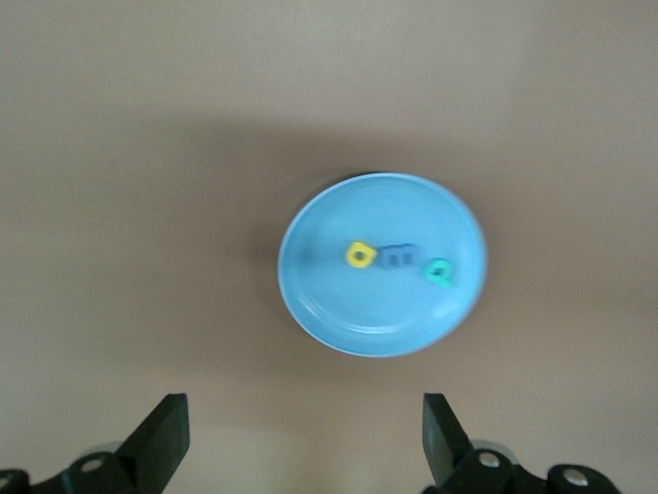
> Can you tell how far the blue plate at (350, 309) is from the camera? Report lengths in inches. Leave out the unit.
17
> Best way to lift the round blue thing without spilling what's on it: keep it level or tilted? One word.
Level
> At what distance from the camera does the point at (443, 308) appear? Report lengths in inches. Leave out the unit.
16
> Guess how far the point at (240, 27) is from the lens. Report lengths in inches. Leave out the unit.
13
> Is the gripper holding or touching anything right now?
No, nothing
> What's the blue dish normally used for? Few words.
Serving or holding food
